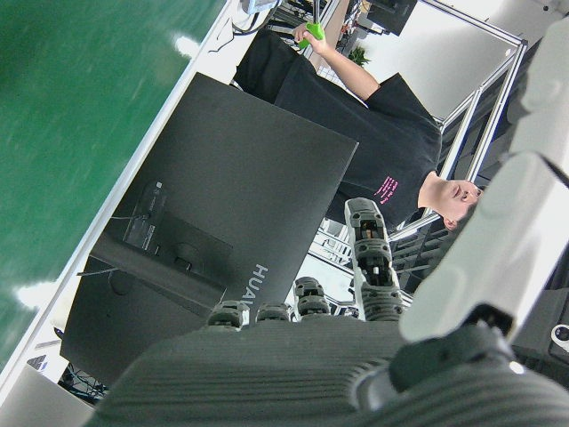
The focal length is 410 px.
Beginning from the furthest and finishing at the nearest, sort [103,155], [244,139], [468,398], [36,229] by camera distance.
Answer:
1. [244,139]
2. [103,155]
3. [36,229]
4. [468,398]

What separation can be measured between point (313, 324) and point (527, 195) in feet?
0.181

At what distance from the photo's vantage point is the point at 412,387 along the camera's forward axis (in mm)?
69

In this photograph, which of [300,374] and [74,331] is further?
[74,331]

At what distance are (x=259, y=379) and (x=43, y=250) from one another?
16.4cm

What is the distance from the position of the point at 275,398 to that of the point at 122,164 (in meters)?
0.196

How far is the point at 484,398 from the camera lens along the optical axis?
0.062 m

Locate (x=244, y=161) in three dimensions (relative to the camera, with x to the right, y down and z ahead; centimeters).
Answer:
(-5.9, -7.8, 58.3)

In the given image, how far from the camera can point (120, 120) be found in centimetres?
21.2

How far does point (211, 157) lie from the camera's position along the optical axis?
59.3 cm

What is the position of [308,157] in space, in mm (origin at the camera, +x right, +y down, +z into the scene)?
(31, -82, 566)

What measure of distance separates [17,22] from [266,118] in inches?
18.06

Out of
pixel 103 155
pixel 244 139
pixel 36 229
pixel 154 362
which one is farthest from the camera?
pixel 244 139

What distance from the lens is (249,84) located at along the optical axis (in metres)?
1.491

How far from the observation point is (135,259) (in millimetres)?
540

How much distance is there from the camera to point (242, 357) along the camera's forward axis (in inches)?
3.42

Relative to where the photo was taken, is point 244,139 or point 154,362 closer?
point 154,362

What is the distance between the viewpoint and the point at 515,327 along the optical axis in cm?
7.3

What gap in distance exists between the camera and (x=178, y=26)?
0.733ft

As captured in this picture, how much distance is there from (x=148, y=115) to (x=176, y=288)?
0.336 meters

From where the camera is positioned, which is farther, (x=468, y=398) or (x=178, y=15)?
(x=178, y=15)

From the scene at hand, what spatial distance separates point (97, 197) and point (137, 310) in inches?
17.95

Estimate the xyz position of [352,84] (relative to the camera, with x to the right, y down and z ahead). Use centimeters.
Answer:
(25.3, -50.1, 156.0)
